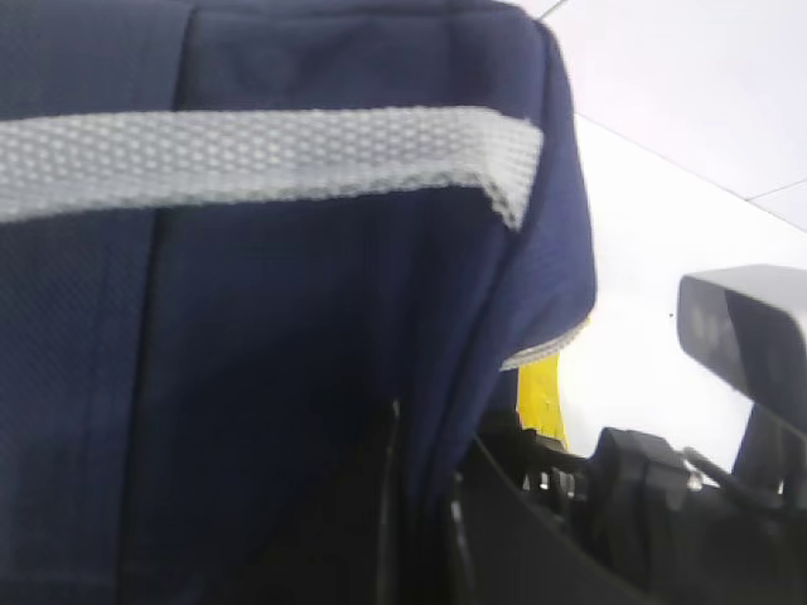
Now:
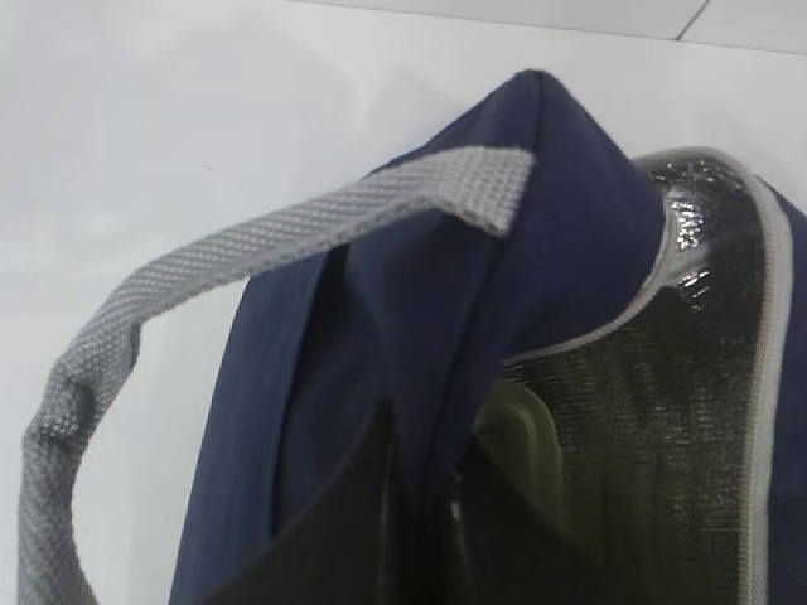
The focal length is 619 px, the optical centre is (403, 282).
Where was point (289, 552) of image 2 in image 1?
on the gripper
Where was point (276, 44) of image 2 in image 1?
out of view
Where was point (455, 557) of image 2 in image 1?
on the gripper
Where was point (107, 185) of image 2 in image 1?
out of view
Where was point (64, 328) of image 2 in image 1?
out of view
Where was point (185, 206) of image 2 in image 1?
out of view
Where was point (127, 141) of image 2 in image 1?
out of view
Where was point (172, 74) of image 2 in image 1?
out of view
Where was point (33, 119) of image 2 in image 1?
out of view
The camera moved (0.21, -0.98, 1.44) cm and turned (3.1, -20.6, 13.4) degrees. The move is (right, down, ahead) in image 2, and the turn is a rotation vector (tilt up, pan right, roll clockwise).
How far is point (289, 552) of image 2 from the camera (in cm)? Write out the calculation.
Match in image 1: it moves with the camera, so can't triangulate
Estimated depth ≈ 7.0 cm
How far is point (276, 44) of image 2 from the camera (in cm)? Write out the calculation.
Match in image 1: out of view, so can't triangulate
Estimated depth ≈ 43.2 cm
